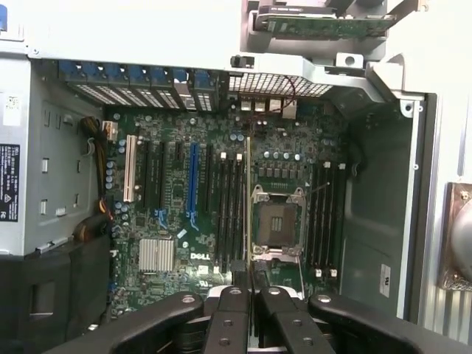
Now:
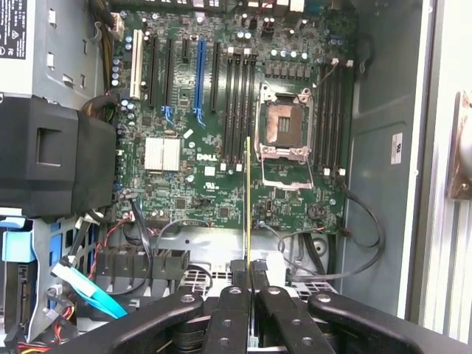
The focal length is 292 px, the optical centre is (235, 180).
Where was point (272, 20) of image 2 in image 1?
[265, 123]
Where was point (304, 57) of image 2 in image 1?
[297, 158]
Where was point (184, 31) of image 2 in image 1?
[176, 132]
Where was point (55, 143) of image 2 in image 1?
[48, 291]
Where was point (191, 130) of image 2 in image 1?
[184, 230]
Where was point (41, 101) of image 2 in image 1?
[34, 257]
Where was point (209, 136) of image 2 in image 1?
[202, 235]
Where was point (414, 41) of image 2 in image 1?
[403, 183]
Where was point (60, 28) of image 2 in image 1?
[52, 168]
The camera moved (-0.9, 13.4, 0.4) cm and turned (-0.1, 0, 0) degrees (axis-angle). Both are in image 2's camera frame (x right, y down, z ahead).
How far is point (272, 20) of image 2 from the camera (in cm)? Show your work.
Match in image 1: (265, 123)
Lens distortion: small
With the camera's turn undone = (265, 123) rotated by (0.1, 0, 0) degrees = (265, 122)
Parallax in y = 122 − 20 = 102 px
Pixels from centre = 122 − 180 = -58 px
Depth = (focal length × move down − pixels from centre × move ahead) ÷ parallax = (292 × 13.4 − (-58) × 0.4) ÷ 102 = (3912.8 − (-23.2)) ÷ 102 = 3936 ÷ 102 = 38.6 cm
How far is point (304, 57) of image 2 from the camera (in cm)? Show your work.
Match in image 1: (297, 158)
Lens distortion: small
With the camera's turn undone = (297, 158) rotated by (0.1, 0, 0) degrees = (297, 157)
Parallax in y = 157 − 57 = 100 px
Pixels from centre = 157 − 180 = -23 px
Depth = (focal length × move down − pixels from centre × move ahead) ÷ parallax = (292 × 13.4 − (-23) × 0.4) ÷ 100 = (3912.8 − (-9.2)) ÷ 100 = 3922 ÷ 100 = 39.2 cm
